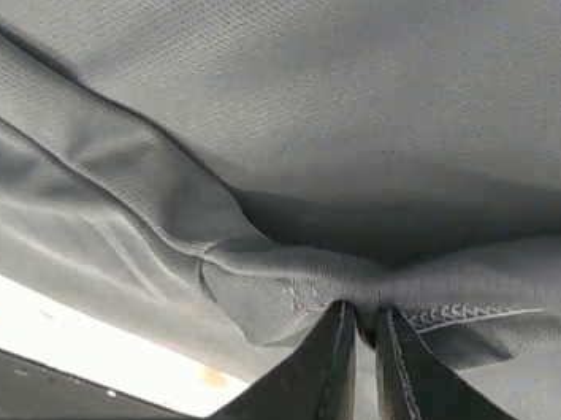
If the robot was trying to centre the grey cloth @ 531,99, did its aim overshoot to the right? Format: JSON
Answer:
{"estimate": "no"}
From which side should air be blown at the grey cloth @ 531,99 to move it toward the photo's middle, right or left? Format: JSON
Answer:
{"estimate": "right"}
